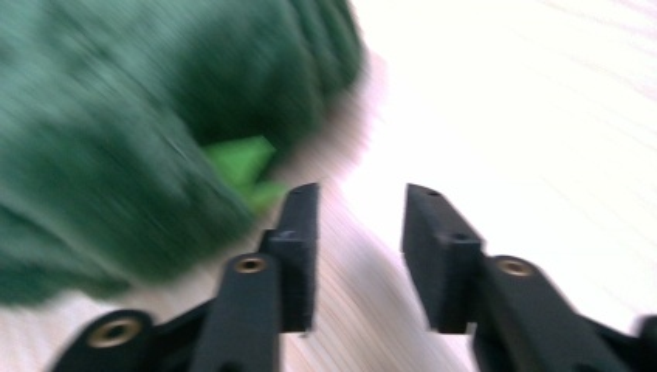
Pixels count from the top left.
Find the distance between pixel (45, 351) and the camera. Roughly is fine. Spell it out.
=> twelve centimetres
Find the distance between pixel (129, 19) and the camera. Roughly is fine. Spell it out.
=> ten centimetres
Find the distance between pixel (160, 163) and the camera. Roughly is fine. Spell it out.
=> ten centimetres
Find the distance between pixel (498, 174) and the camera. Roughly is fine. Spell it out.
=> fourteen centimetres
